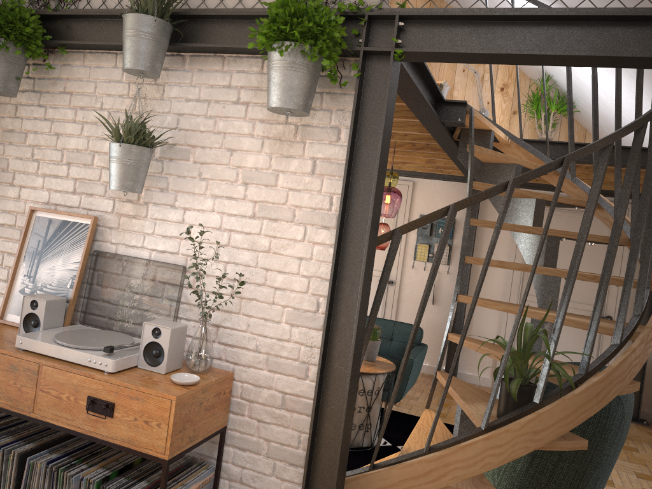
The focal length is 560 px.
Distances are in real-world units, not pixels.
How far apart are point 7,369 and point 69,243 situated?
657 millimetres

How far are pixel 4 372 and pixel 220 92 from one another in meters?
1.48

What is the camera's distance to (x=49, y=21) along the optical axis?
2856mm

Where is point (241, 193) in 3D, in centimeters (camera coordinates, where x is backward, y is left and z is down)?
(-249, 37, -12)

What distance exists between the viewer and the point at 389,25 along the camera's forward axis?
226cm

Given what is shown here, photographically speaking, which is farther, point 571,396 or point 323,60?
point 571,396

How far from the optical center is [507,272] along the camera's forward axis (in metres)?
6.60

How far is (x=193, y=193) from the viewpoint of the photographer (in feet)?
8.44

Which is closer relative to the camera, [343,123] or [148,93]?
[343,123]

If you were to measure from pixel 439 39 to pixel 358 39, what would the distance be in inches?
12.9

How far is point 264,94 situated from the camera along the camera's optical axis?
2478mm

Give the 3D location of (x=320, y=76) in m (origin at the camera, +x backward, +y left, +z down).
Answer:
(-2.39, 0.02, -0.61)

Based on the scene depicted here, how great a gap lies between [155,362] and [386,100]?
140cm

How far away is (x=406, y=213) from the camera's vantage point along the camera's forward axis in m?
7.00

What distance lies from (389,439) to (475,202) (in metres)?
2.83

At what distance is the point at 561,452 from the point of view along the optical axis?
128 inches

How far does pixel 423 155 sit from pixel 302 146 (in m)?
3.07

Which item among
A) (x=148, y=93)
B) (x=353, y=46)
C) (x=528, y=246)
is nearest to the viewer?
(x=353, y=46)

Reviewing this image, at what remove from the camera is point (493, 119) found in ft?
14.3

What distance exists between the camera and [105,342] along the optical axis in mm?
2359

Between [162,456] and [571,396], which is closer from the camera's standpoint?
[162,456]

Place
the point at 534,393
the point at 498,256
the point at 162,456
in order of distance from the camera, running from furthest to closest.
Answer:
the point at 498,256, the point at 534,393, the point at 162,456

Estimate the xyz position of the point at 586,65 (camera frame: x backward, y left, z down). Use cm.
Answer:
(-206, -95, -57)
